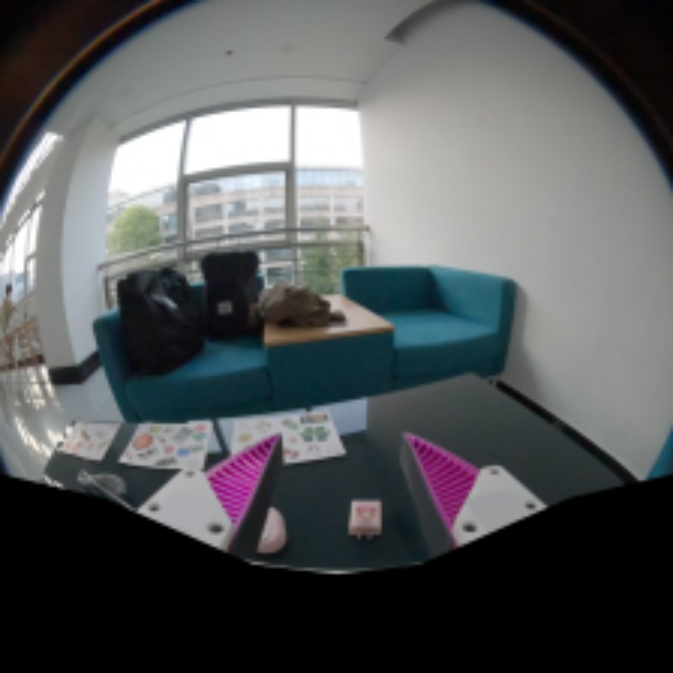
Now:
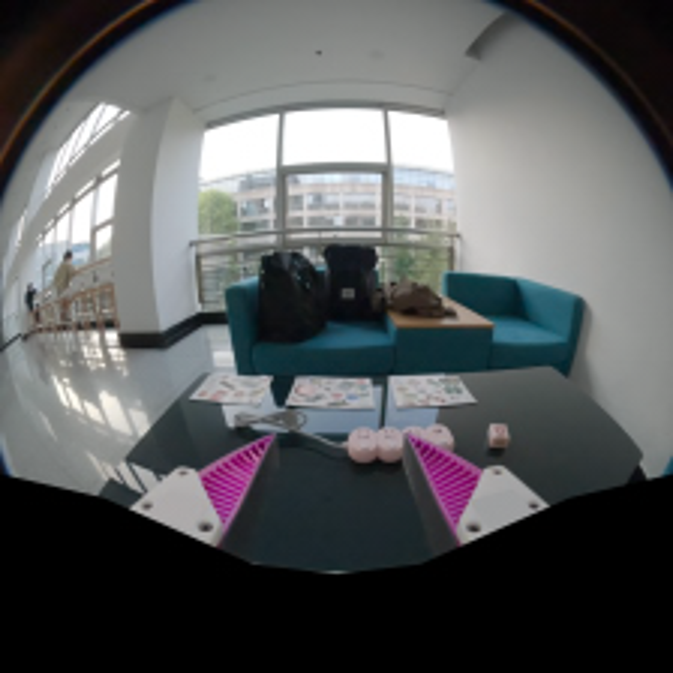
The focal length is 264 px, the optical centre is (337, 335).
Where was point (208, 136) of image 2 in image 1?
[120, 151]
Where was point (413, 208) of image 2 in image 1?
[317, 207]
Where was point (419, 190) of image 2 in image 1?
[324, 188]
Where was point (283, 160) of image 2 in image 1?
[186, 169]
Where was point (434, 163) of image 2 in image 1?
[341, 156]
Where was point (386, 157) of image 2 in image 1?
[289, 155]
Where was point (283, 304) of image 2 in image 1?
[144, 333]
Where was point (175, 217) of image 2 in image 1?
[84, 241]
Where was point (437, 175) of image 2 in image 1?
[344, 169]
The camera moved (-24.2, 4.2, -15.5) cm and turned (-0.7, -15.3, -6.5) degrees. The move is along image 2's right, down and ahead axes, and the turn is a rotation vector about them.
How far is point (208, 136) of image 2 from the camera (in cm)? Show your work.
In image 1: (120, 151)
Lens distortion: too large to triangulate
Estimated depth ≈ 259.4 cm
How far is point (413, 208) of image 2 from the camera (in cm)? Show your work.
In image 1: (317, 207)
Lens distortion: too large to triangulate
Estimated depth ≈ 286.3 cm
